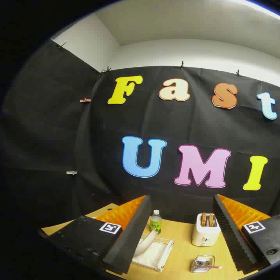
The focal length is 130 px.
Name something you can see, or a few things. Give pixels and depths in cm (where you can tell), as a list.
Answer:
- basket [202, 263]
- white plate [156, 254]
- small bottle [155, 222]: 51.8 cm
- cream toaster [206, 230]: 38.1 cm
- booth [48, 128]
- wooden table [181, 241]

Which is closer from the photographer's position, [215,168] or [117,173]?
[215,168]

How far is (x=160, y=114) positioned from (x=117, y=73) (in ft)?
2.350

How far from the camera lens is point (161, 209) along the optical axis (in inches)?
30.26

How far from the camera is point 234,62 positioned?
765 millimetres

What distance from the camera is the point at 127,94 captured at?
1.001 meters

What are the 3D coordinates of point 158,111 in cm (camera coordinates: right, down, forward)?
(12.1, -22.7, 87.9)

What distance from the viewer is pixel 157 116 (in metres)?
0.875

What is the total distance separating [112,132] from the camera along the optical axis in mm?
984

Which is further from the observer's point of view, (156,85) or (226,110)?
(156,85)

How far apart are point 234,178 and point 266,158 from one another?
316mm

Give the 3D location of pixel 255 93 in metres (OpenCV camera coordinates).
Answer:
(0.867, -0.468, 0.643)

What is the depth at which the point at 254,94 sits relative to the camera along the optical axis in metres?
0.646

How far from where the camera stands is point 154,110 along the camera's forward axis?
89.0 centimetres

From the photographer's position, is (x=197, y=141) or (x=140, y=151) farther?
(x=140, y=151)

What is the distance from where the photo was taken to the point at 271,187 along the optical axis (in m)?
0.500

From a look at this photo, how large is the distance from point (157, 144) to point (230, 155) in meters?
0.484

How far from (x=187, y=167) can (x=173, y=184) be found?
0.165 m
